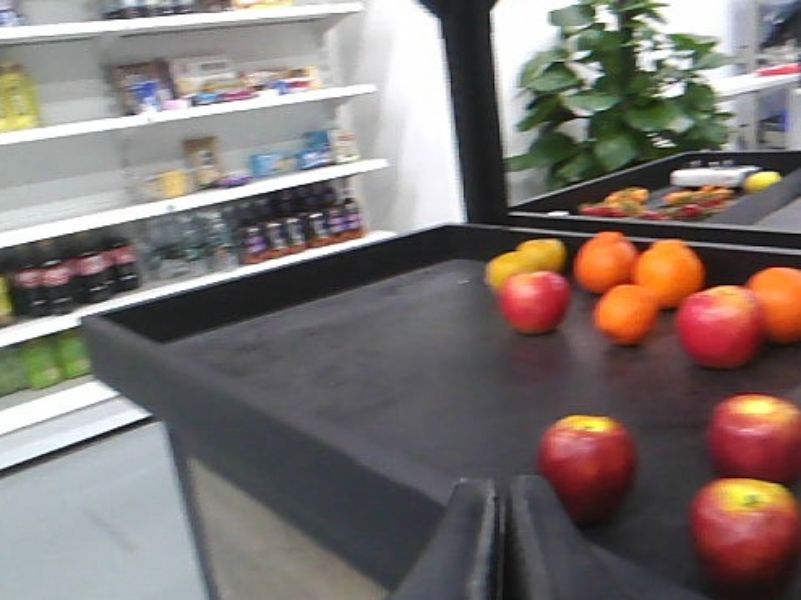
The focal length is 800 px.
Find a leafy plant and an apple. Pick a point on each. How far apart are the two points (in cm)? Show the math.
Leafy plant: pixel (620, 96), depth ≈ 285.6 cm
Apple: pixel (587, 451), depth ≈ 61.0 cm
Offset in the image plane ≈ 102.0 cm
Depth offset = 285.6 − 61.0 = 224.6 cm
Straight-line distance = √(offset in the image plane² + depth offset²) = √(102.0² + 224.6²) = 246.7 cm
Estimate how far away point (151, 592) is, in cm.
180.5
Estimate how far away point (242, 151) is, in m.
3.223
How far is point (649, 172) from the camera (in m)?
2.008
